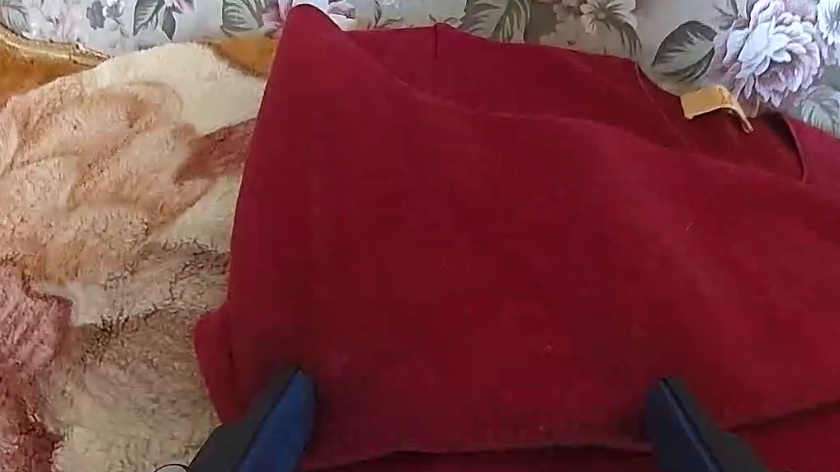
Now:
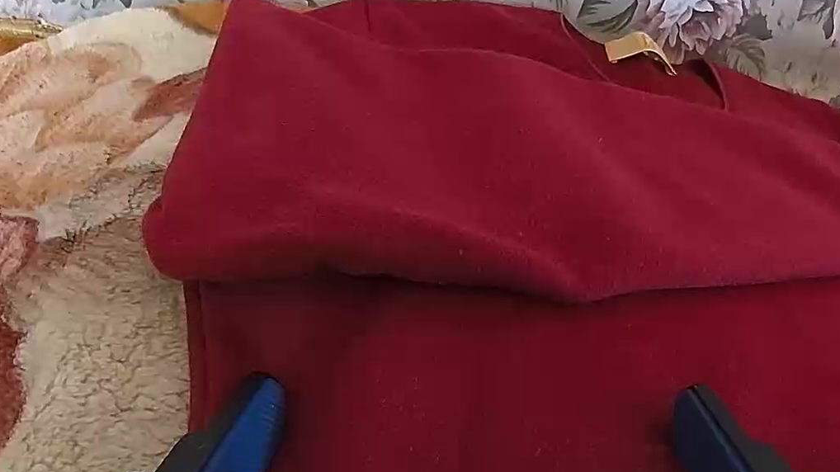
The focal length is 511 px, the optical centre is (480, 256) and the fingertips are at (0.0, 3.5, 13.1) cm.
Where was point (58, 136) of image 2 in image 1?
[92, 194]
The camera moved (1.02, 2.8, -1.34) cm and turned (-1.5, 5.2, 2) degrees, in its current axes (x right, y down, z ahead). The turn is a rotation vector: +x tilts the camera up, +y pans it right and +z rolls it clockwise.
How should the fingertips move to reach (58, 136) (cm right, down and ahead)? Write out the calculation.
Same point in image 1: (92, 194)
Lens distortion: too large to triangulate
Estimated depth: about 15.6 cm
Right of the camera: about -17.8 cm
Down from the camera: about -5.1 cm
Offset = (right, down, depth) - fingertips = (-17.8, -5.1, 15.6) - (0.0, 3.5, 13.1) = (-17.8, -8.6, 2.5) cm
Would closing now pinch that exact spot? no
